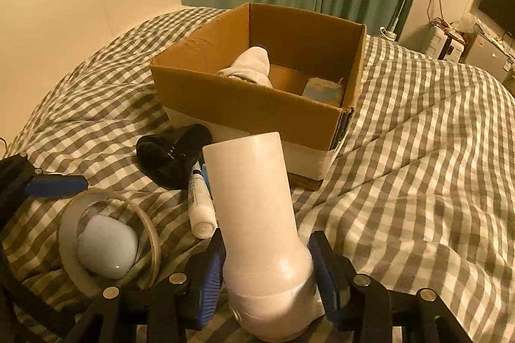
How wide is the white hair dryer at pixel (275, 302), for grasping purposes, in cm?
Somewhere near 2.9 centimetres.
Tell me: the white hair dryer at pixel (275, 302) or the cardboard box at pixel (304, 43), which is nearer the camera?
The white hair dryer is closer to the camera.
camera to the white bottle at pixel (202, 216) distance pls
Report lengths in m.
Around 0.160 metres.
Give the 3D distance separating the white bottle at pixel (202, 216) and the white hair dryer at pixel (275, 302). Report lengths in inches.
Just about 3.8 inches.
